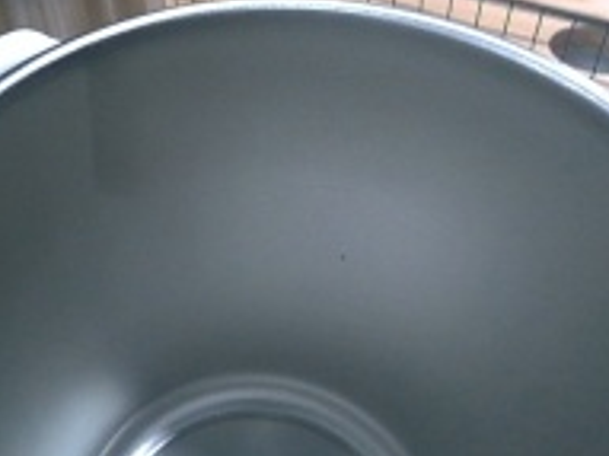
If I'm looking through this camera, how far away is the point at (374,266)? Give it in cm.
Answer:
roughly 10.4 cm
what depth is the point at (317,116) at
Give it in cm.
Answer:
roughly 9.5 cm
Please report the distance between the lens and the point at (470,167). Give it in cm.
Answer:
roughly 9.4 cm
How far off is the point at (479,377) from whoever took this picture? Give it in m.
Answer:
roughly 0.101 m
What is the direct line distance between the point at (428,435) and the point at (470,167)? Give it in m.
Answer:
roughly 0.041 m
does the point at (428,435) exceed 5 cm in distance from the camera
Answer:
yes
